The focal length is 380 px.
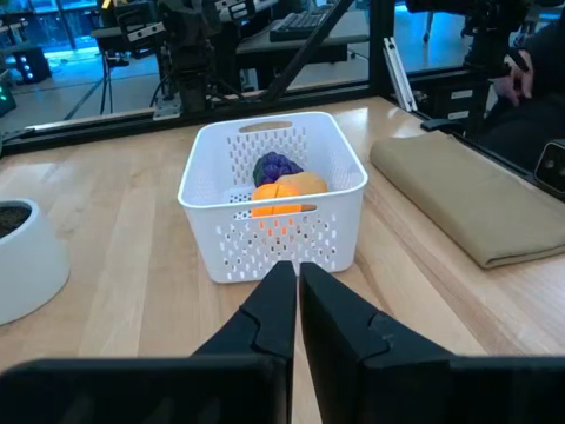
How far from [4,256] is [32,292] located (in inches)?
1.72

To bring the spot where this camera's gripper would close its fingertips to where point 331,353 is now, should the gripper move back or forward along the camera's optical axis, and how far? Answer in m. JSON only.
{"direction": "back", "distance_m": 0.035}

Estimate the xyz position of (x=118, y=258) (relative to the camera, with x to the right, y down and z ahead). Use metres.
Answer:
(-0.167, 0.047, 0.377)

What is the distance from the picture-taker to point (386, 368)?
0.053m

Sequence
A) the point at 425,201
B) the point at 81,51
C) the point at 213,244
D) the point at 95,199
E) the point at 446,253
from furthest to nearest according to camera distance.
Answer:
the point at 81,51
the point at 95,199
the point at 425,201
the point at 446,253
the point at 213,244

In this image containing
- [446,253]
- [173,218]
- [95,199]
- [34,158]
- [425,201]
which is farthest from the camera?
[34,158]

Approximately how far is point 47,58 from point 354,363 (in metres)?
5.377

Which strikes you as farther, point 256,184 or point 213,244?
point 256,184

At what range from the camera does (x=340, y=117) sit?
2.229 feet

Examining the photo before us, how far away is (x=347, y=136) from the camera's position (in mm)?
602

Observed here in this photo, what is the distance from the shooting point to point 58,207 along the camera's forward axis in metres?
0.482

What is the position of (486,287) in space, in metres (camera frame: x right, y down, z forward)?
(0.160, 0.060, 0.306)

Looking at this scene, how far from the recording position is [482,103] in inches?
32.03

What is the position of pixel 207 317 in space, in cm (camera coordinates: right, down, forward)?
(-6.0, 8.5, 30.2)

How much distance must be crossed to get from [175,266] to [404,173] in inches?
10.58

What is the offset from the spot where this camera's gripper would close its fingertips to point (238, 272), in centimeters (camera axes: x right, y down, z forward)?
(-4.3, 3.1, 21.3)

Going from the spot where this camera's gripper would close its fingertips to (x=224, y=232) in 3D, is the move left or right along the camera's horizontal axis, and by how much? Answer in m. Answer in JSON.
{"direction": "left", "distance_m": 0.050}

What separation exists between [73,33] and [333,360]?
5375 millimetres

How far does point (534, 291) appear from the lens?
11.70 inches

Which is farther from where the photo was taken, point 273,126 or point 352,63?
point 352,63

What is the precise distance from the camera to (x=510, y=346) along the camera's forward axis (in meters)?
0.258

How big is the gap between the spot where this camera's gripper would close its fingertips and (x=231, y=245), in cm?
19.8

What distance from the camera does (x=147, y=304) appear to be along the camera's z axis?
0.319m

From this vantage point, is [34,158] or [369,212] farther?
[34,158]

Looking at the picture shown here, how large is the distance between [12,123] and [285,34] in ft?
10.912

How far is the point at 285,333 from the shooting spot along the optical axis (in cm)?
6.6

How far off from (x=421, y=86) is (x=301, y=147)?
0.444 metres
